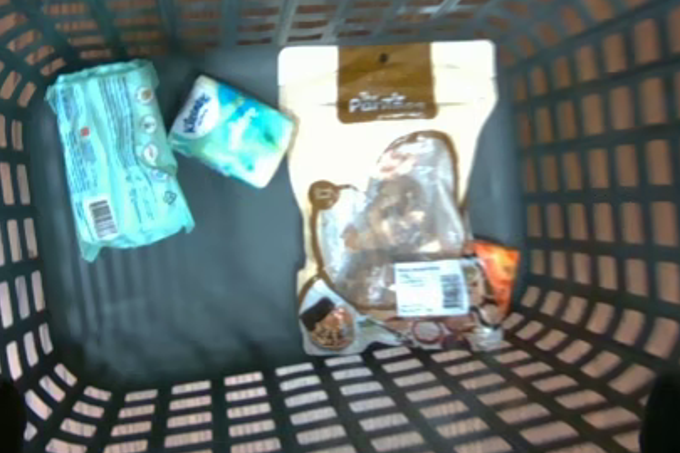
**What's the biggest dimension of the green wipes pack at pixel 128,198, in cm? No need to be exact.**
12 centimeters

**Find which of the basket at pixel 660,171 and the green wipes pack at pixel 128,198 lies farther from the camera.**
the green wipes pack

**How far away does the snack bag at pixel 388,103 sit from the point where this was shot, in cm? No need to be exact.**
39 centimeters

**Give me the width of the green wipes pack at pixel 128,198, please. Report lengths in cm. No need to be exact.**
7 centimeters

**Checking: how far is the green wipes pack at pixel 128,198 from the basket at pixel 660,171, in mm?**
328 millimeters

